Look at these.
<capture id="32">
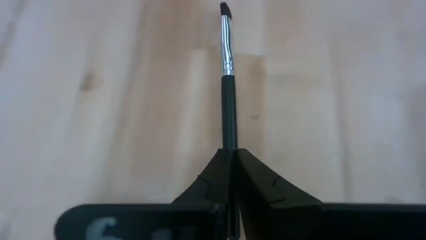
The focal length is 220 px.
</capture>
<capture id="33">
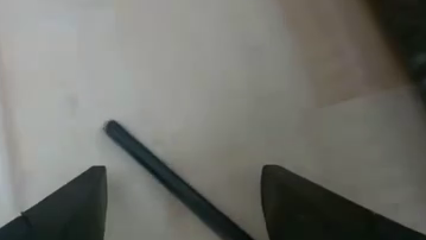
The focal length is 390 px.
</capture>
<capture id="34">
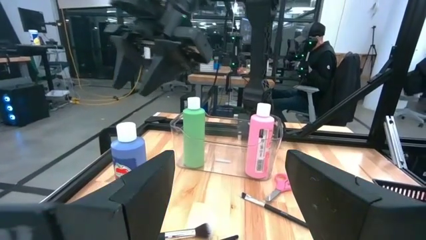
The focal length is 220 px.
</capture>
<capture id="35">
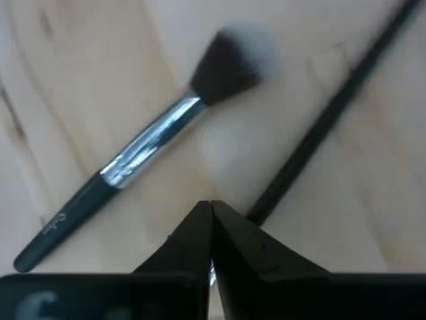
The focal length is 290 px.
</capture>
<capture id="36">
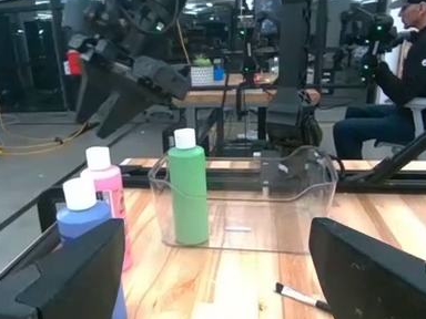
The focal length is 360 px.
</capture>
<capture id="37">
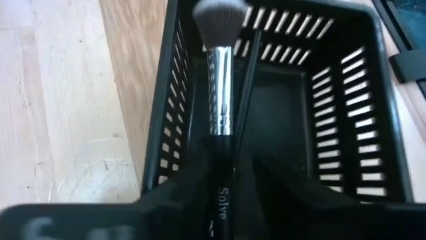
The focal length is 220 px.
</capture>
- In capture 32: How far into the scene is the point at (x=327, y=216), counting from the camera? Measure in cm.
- The camera is separated from the point at (x=327, y=216) by 3.5 cm.
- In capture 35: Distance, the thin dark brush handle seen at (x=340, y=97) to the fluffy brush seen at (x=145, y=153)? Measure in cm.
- The distance of the thin dark brush handle seen at (x=340, y=97) from the fluffy brush seen at (x=145, y=153) is about 6.4 cm.
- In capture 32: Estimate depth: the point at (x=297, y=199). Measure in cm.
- In camera coordinates, the point at (x=297, y=199) has a depth of 6.0 cm.
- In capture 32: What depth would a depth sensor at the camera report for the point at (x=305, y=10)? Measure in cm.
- The point at (x=305, y=10) is at a depth of 13.0 cm.
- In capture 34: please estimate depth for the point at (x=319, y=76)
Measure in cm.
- In camera coordinates, the point at (x=319, y=76) has a depth of 186.9 cm.
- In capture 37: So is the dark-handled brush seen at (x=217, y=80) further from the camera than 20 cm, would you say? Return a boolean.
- false
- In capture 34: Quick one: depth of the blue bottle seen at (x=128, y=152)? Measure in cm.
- The blue bottle seen at (x=128, y=152) sits 31.1 cm from the camera.
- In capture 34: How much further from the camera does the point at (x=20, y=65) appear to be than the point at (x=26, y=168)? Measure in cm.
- The point at (x=20, y=65) is more remote from the camera than the point at (x=26, y=168) by 116.1 cm.
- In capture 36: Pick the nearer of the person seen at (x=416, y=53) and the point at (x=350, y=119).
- Looking at the person seen at (x=416, y=53) and the point at (x=350, y=119), the camera sits closer to the person seen at (x=416, y=53).
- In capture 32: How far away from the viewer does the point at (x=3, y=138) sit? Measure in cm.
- The point at (x=3, y=138) lies at roughly 11.5 cm from the camera.
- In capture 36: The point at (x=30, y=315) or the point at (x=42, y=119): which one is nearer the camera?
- Of the point at (x=42, y=119) and the point at (x=30, y=315), the one nearer the lens is the point at (x=30, y=315).
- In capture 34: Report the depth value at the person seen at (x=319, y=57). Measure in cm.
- Along the camera's viewing axis, the person seen at (x=319, y=57) is 180.3 cm out.
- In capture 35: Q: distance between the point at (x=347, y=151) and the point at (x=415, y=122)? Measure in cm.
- As the crow flies, the point at (x=347, y=151) to the point at (x=415, y=122) is 1.9 cm.
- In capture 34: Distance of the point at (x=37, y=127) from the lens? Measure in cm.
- The camera's distance to the point at (x=37, y=127) comes out to 272.6 cm.
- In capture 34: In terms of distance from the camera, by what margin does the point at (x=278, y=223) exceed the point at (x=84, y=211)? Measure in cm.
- The depth of the point at (x=278, y=223) minus the depth of the point at (x=84, y=211) comes out to 32.3 cm.
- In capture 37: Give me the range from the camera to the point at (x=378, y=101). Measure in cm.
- The camera sees the point at (x=378, y=101) at a depth of 11.0 cm.
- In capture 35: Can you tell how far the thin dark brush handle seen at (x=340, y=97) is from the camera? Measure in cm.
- The thin dark brush handle seen at (x=340, y=97) appears at a camera distance of 8.9 cm.
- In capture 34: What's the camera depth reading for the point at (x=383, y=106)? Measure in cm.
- The estimated depth of the point at (x=383, y=106) from the camera is 61.3 cm.
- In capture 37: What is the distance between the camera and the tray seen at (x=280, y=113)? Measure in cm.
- Seen from the camera, the tray seen at (x=280, y=113) lies at a depth of 15.3 cm.
